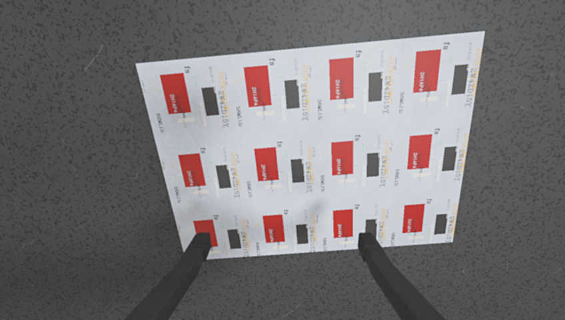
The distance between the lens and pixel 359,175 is 26.4 cm.
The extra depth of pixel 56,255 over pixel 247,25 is 7.8 cm.
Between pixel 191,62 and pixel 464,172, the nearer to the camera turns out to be pixel 191,62.
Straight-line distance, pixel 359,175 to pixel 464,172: 10.4 cm.
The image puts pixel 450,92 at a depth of 23.7 cm.
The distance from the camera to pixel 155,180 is 26.6 cm.
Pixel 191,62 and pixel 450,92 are 23.1 cm apart.
